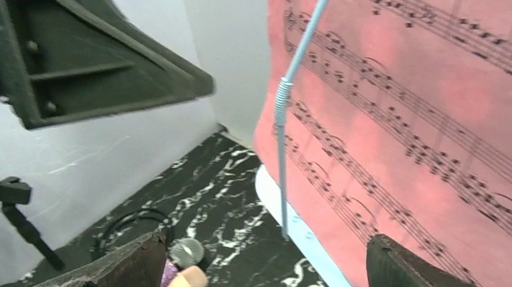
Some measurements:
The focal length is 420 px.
how far in front of the tool tip is the pink page @ (487, 141), along the approach
roughly 1.3 cm

Align with the pink page @ (487, 141): left or right?
right

